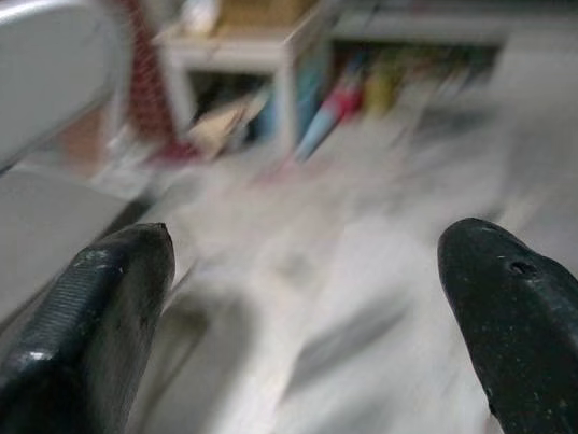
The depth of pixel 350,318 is 967 mm.
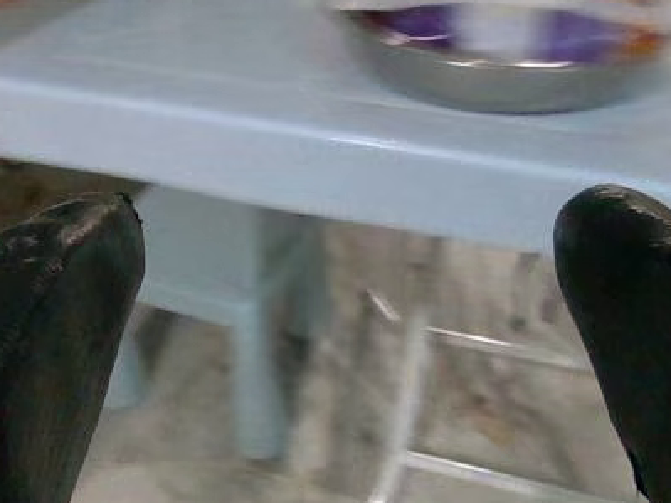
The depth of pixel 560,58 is 299 mm.
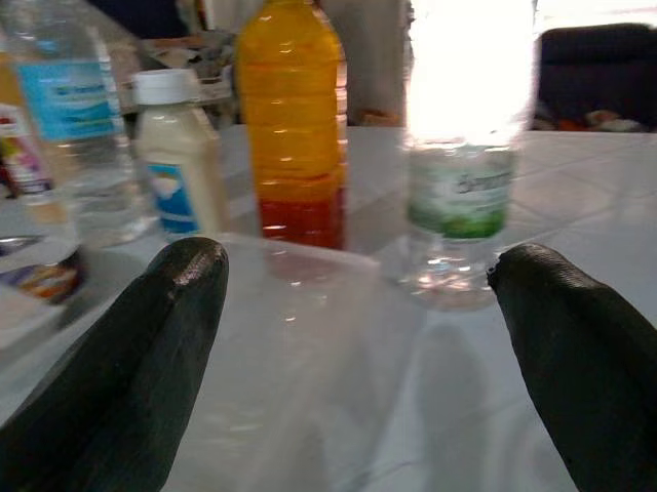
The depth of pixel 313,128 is 262 mm.
